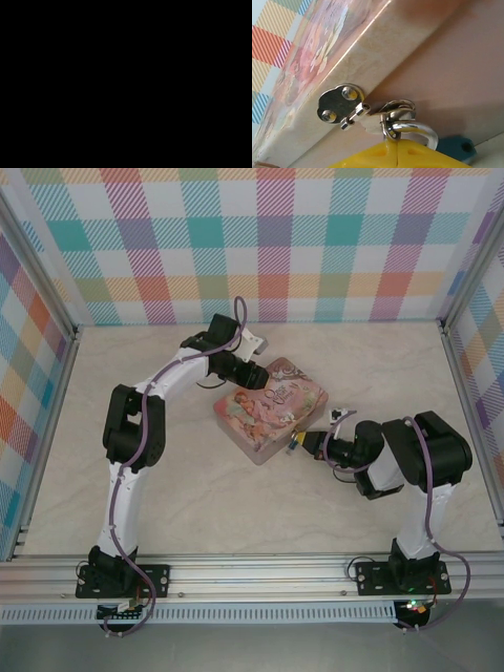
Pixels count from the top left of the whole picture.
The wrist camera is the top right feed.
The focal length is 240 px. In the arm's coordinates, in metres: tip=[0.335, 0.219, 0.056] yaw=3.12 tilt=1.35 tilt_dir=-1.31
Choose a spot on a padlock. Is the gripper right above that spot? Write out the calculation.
Padlock: pixel (455, 147)
Going straight down, the gripper lands at: (396, 152)
Error right in the picture ≈ 0.006 m
Error up in the picture ≈ 0.008 m
Picture right, in the arm's axes = (cos(yaw), sin(yaw)) = (cos(3.12), sin(3.12)) = (-1.000, 0.022)
Picture up, in the arm's axes = (-sin(yaw), cos(yaw)) = (-0.022, -1.000)
Move = error right * picture right + error up * picture up = 0.006 * (-1.000, 0.022) + 0.008 * (-0.022, -1.000) = (-0.006, -0.008) m
New position = tip + move = (0.335, 0.219) + (-0.006, -0.008) = (0.329, 0.211) m
Length of the move = sqrt((-0.006)^2 + (-0.008)^2) = 0.010 m
Lined up (within 0.02 m)? 0.010 < 0.02, so yes
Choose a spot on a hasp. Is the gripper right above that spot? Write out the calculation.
Hasp: pixel (341, 101)
Going straight down, the gripper lands at: (396, 152)
Error right in the picture ≈ 0.010 m, after correcting for the viewing angle (in raw pixels, the point is left of the landing spot)
Error up in the picture ≈ 0.006 m
Picture right, in the arm's axes = (cos(yaw), sin(yaw)) = (cos(3.12), sin(3.12)) = (-1.000, 0.022)
Picture up, in the arm's axes = (-sin(yaw), cos(yaw)) = (-0.022, -1.000)
Move = error right * picture right + error up * picture up = 0.010 * (-1.000, 0.022) + 0.006 * (-0.022, -1.000) = (-0.010, -0.006) m
New position = tip + move = (0.335, 0.219) + (-0.010, -0.006) = (0.325, 0.213) m
Length of the move = sqrt((-0.010)^2 + (-0.006)^2) = 0.012 m
Lined up (within 0.02 m)? 0.012 < 0.02, so yes
